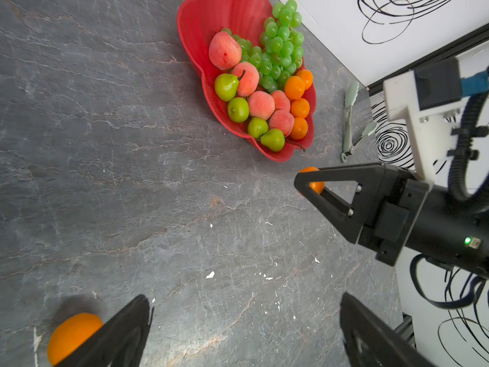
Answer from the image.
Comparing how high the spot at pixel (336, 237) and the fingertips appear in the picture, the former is higher.
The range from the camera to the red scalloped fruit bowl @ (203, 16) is 10 inches.
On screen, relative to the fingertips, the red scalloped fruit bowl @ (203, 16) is higher.
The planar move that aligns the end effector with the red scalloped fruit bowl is 2 inches to the left and 6 inches up.
